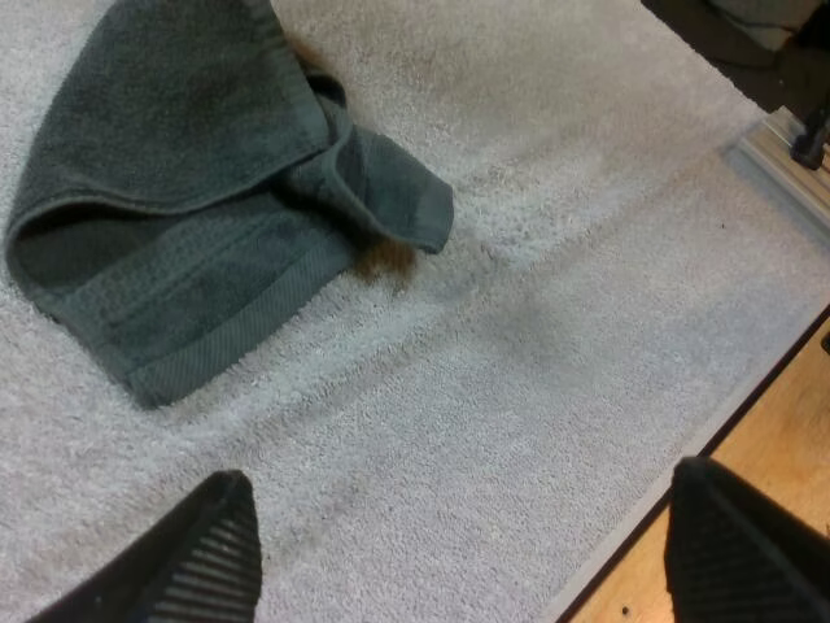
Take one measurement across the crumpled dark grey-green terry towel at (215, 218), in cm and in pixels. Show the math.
Real size ≈ 15.8 cm
Endpoints: (70, 70), (301, 306)
Size in pixels = √((301 - 70)² + (306 - 70)²) = 330 px
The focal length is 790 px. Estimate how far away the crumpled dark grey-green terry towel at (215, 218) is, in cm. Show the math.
Depth = focal length × real size / size in pixels = 790 × 15.8 / 330 = 37.8 cm
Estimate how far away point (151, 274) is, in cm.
36.3
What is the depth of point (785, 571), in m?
0.075
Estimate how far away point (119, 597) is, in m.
0.072
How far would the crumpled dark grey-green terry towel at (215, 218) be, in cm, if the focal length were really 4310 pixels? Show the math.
Depth = focal length × real size / size in pixels = 4310 × 15.8 / 330 = 206.4 cm
